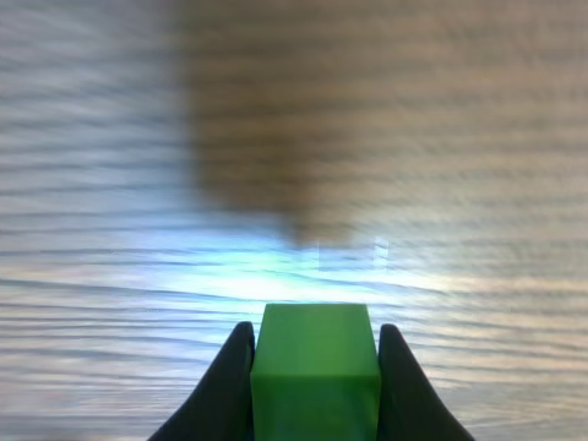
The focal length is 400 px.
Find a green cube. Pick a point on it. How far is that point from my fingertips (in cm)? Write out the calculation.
Where the fingertips would meet: pixel (314, 348), depth ~ 9.9 cm
Green cube: pixel (316, 371), depth ~ 7.8 cm
Forward = object depth - fingertip depth = 7.8 - 9.9 = -2.1 cm
Right of the fingertips ~ 0.0 cm
Down from the fingertips ~ -0.2 cm
Total distance = sqrt(forward**2 + right**2 + down**2) = sqrt((-2.1)**2 + 0.0**2 + (-0.2)**2) = 2.1 cm
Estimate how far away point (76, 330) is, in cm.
15.9
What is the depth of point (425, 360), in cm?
17.2
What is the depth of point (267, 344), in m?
0.086
